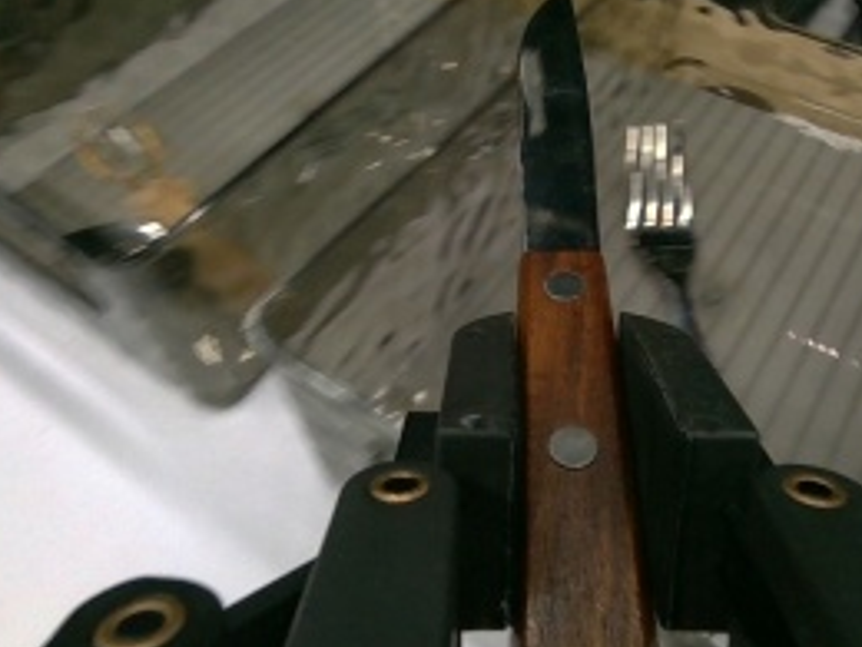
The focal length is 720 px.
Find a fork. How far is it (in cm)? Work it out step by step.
Location: (658, 184)
Edge pixels: (631, 236), (691, 232)
Span in pixels = √((691 − 631)² + (236 − 232)²) = 60 px
Actual span ≈ 2.3 cm
Distance = focal length × actual span ÷ span in pixels = 720 × 2.3 ÷ 60 = 27.6 cm
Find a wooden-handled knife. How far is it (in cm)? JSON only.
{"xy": [561, 333], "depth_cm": 9.6}
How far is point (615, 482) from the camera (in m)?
0.08
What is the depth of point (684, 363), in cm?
8.6
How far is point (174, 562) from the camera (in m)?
0.21
